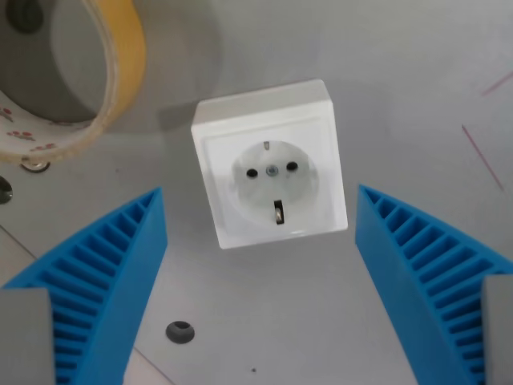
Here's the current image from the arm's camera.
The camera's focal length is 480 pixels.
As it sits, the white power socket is 49 mm tall.
